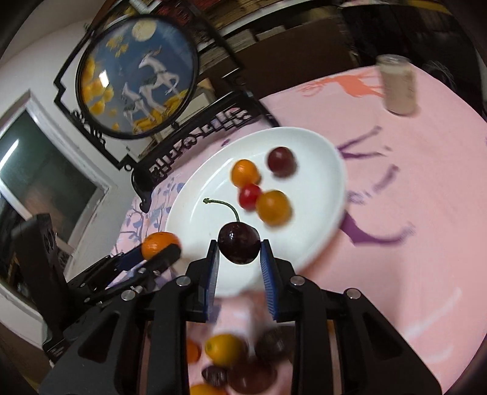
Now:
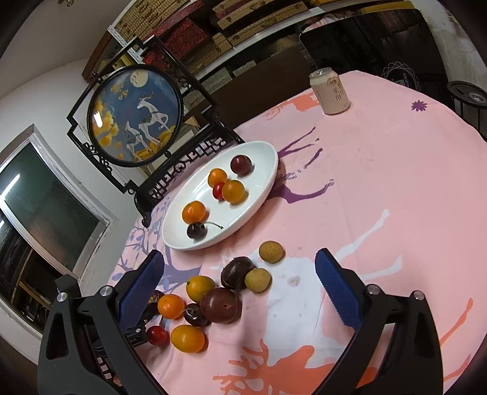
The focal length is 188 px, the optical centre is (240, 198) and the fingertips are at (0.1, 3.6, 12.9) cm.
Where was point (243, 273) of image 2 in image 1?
[290, 350]
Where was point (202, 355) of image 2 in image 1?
out of view
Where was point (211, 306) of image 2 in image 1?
[245, 385]
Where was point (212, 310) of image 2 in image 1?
[246, 388]
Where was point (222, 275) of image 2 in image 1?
[258, 342]
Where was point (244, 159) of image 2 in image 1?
[286, 154]
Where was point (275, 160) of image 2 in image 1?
[341, 172]
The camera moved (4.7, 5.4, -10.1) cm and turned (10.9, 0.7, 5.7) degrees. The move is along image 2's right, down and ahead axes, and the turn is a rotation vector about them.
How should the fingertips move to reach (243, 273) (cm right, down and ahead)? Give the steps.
Match in image 1: (290, 350)
Lens distortion: too large to triangulate
Depth ≈ 18.0 cm
Right of the camera ≈ 0.2 cm
Down from the camera ≈ 7.7 cm
Offset = (right, down, depth) - fingertips = (0.2, 7.7, 18.0) - (0.1, 3.6, 12.9) = (0.1, 4.1, 5.1) cm
Between the fingers? no
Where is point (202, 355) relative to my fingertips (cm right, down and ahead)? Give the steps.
Match in image 1: out of view, so can't triangulate
Depth ≈ 14.9 cm
Right of the camera ≈ -4.3 cm
Down from the camera ≈ 17.5 cm
Offset = (right, down, depth) - fingertips = (-4.3, 17.5, 14.9) - (0.1, 3.6, 12.9) = (-4.4, 13.9, 2.0) cm
Between the fingers? no
